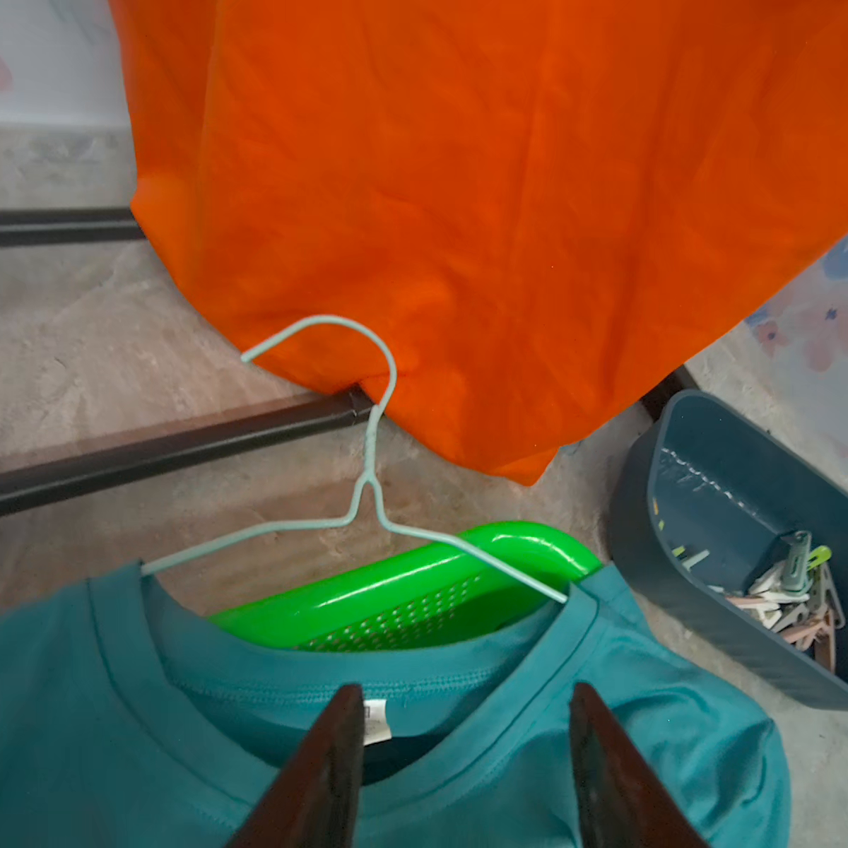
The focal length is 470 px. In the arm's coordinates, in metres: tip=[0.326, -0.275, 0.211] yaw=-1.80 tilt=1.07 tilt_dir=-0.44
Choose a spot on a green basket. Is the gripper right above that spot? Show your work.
Green basket: at (428, 598)
Spot straight below the gripper: (336, 732)
Error right in the picture ≈ 0.025 m
Error up in the picture ≈ 0.048 m
Picture right, in the arm's axes = (cos(yaw), sin(yaw)) = (cos(-1.80), sin(-1.80)) = (-0.227, -0.974)
Picture up, in the arm's axes = (-sin(yaw), cos(yaw)) = (0.974, -0.227)
Move = error right · picture right + error up · picture up = 0.025 · (-0.227, -0.974) + 0.048 · (0.974, -0.227) = (0.041, -0.035) m
Goal = tip + move = (0.326, -0.275) + (0.041, -0.035) = (0.367, -0.310) m
Length of the move = √(0.041² + (-0.035)²) = 0.054 m
Lined up (within 0.02 m)? 0.054 ≥ 0.02, so no
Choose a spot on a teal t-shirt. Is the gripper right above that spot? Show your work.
Teal t-shirt: at (89, 719)
Spot straight below the gripper: (336, 732)
Error right in the picture ≈ -0.086 m
Error up in the picture ≈ 0.000 m
Picture right, in the arm's axes = (cos(yaw), sin(yaw)) = (cos(-1.80), sin(-1.80)) = (-0.227, -0.974)
Picture up, in the arm's axes = (-sin(yaw), cos(yaw)) = (0.974, -0.227)
Move = error right · picture right + error up · picture up = -0.086 · (-0.227, -0.974) + 0.000 · (0.974, -0.227) = (0.020, 0.084) m
Goal = tip + move = (0.326, -0.275) + (0.020, 0.084) = (0.346, -0.191) m
Length of the move = √(0.020² + 0.084²) = 0.086 m
Lined up (within 0.02 m)? 0.086 ≥ 0.02, so no
